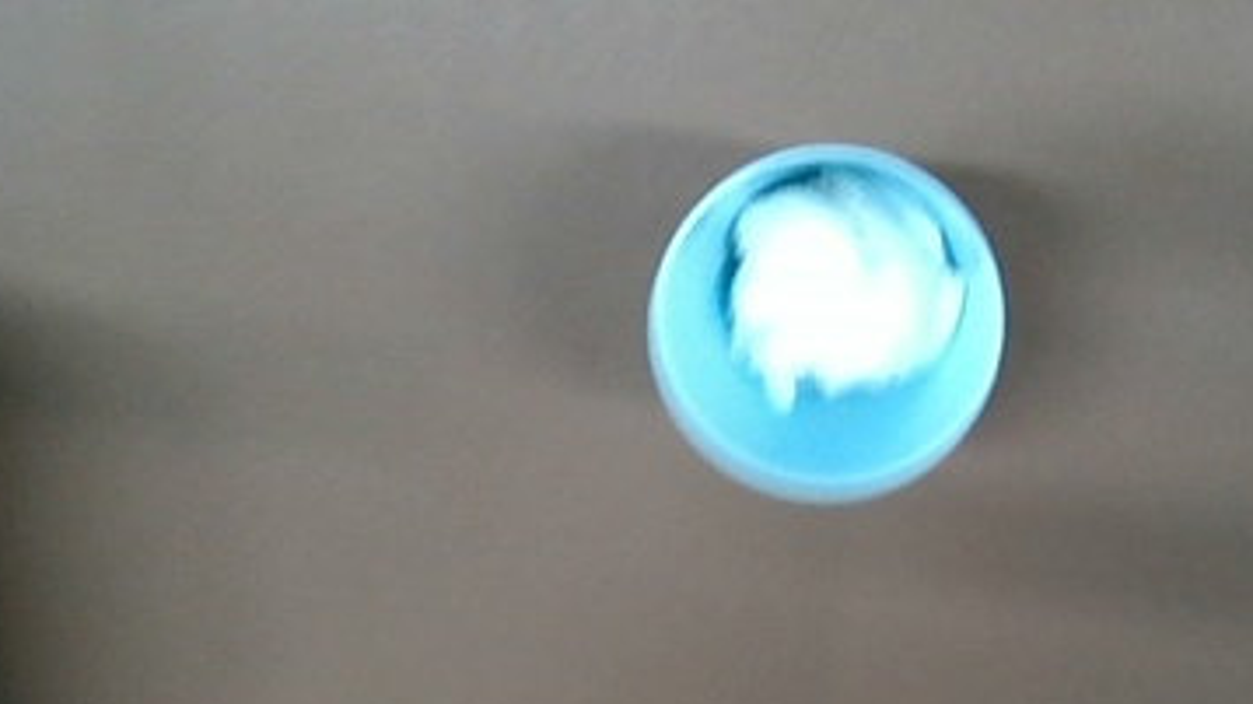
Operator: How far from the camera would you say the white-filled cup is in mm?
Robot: 338mm
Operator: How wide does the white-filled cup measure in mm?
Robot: 82mm
